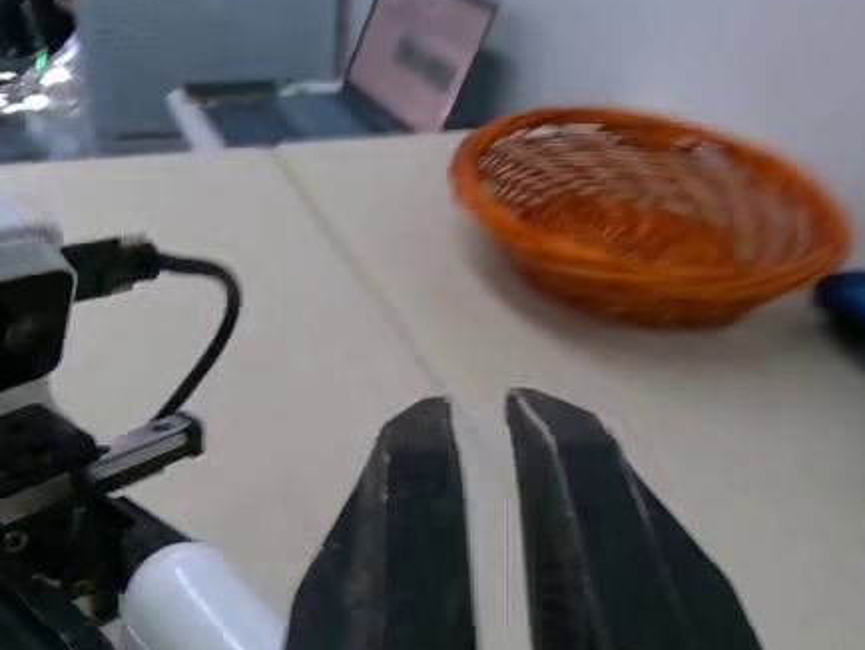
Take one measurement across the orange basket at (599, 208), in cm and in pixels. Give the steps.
Physical size ≈ 26.5 cm
Opposite edges: (450, 173), (838, 265)
Size in the image = √((838 − 450)² + (265 − 173)²) = 399 px
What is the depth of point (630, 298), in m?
0.51
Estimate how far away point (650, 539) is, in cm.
6.8
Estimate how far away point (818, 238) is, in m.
0.55
